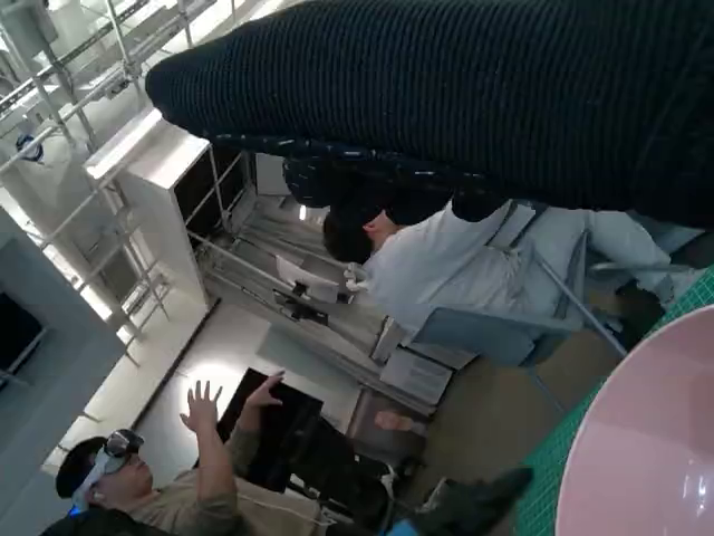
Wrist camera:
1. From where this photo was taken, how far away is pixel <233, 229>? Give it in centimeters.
Roughly 514.9 centimeters.
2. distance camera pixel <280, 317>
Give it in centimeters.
Roughly 453.2 centimeters.
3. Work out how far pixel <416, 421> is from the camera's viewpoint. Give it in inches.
Roughly 162.6 inches.
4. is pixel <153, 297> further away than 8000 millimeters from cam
No.
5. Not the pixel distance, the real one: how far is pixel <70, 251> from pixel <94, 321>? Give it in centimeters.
Roughly 49.1 centimeters.
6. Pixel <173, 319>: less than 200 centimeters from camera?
No.
